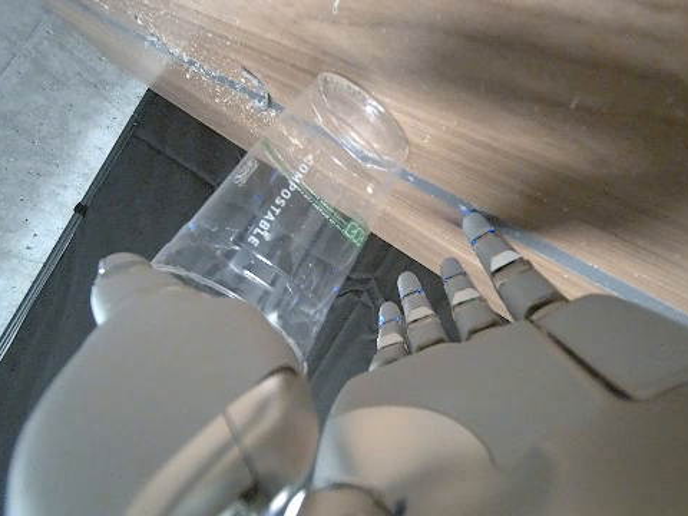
I'm checking: the empty cup at (291, 215) further than 6 cm from the camera? Answer: Yes.
I'm checking: the spot at pixel (651, 113) further than 13 cm from the camera? Answer: No.
I'm checking: the spot at pixel (10, 165) further than 50 cm from the camera? Answer: Yes.
I'm checking: the spot at pixel (493, 138) further than 8 cm from the camera? Answer: Yes.
I'm checking: the spot at pixel (209, 72) further than 40 cm from the camera? Answer: No.
